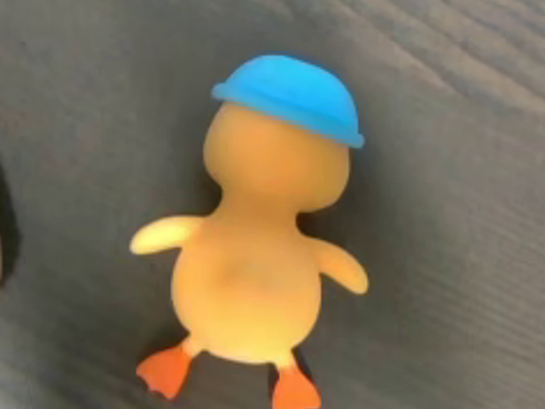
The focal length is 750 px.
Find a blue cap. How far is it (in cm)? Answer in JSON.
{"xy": [275, 86], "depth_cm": 24.1}
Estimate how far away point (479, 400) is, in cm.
28.5
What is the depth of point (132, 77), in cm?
28.4
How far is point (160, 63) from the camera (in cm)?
28.7
